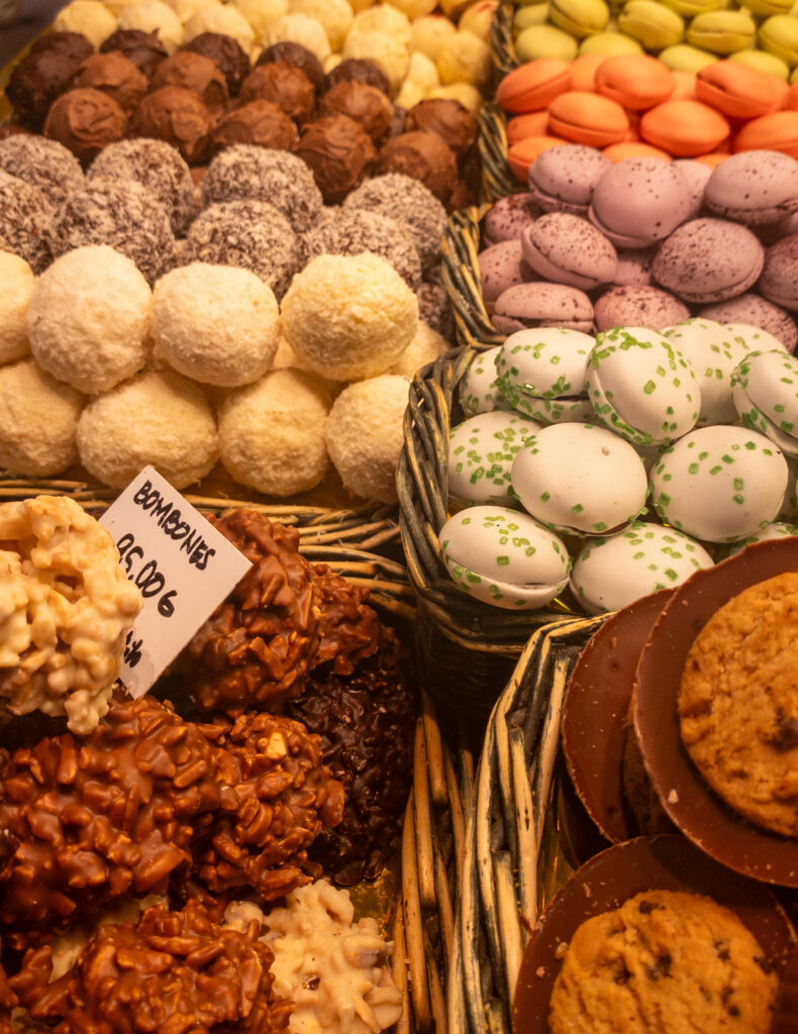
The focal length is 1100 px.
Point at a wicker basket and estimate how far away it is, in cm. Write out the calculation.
Position in the image: (443, 609)
Opposite edges: (418, 374), (480, 718)
Size in pixels = √((480 − 418)² + (718 − 374)²) = 350 px
True size ≈ 8.8 cm
Depth = focal length × true size ÷ size in pixels = 1100 × 8.8 ÷ 350 = 27.7 cm
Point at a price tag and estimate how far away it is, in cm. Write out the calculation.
Position in the image: (167, 572)
Opposite edges: (139, 696), (167, 481)
Size in pixels = √((167 − 139)² + (696 − 481)²) = 217 px
True size ≈ 5.0 cm
Depth = focal length × true size ÷ size in pixels = 1100 × 5.0 ÷ 217 = 25.3 cm
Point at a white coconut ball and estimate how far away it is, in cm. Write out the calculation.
Position in the image: (90, 318)
Opposite edges: (87, 394), (94, 245)
Size in pixels = √((94 − 87)² + (394 − 245)²) = 149 px
True size ≈ 4.3 cm
Depth = focal length × true size ÷ size in pixels = 1100 × 4.3 ÷ 149 = 31.7 cm
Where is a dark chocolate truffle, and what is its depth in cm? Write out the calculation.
Position in the image: (116, 224)
Opposite edges: (56, 209), (174, 241)
Size in pixels = √((174 − 56)² + (241 − 209)²) = 122 px
True size ≈ 3.9 cm
Depth = focal length × true size ÷ size in pixels = 1100 × 3.9 ÷ 122 = 35.2 cm
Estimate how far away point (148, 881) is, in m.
0.22
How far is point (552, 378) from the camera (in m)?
0.28
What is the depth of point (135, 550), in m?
0.27
